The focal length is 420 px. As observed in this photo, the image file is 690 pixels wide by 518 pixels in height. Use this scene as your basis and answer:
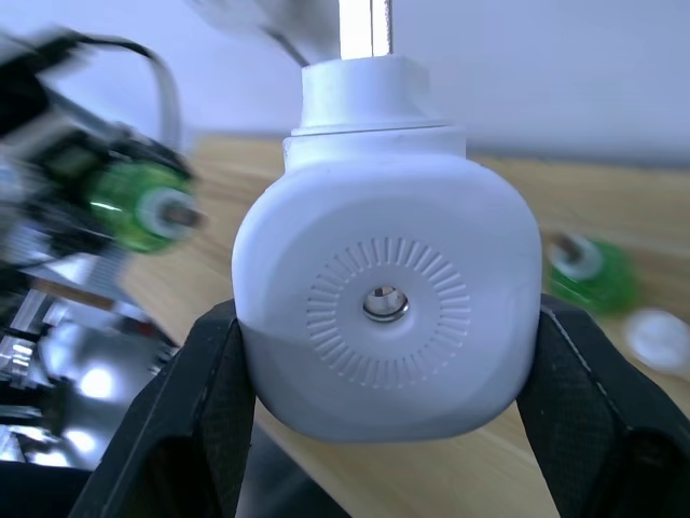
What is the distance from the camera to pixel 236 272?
7.4 cm

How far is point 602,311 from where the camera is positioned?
0.275 meters

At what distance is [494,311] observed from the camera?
76mm

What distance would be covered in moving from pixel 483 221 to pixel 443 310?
0.017 meters

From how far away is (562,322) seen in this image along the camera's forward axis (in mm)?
75

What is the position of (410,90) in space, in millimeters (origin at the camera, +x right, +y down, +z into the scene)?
(11, -30, 73)

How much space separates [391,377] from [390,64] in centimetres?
5.6

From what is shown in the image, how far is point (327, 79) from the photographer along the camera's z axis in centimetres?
7.3

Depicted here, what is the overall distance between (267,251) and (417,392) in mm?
38

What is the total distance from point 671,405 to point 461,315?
3.3 cm

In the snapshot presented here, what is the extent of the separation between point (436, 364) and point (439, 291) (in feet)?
0.045

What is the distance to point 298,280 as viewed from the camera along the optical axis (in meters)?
0.074

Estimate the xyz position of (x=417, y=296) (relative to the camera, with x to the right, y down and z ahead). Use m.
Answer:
(0.012, 0.007, 0.076)

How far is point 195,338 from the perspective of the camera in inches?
2.90

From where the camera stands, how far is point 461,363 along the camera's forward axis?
0.254ft

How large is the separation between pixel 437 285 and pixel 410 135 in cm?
2.7

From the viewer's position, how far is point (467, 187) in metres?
0.070

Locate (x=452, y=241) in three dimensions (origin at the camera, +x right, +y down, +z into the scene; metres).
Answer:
(0.018, -0.003, 0.073)
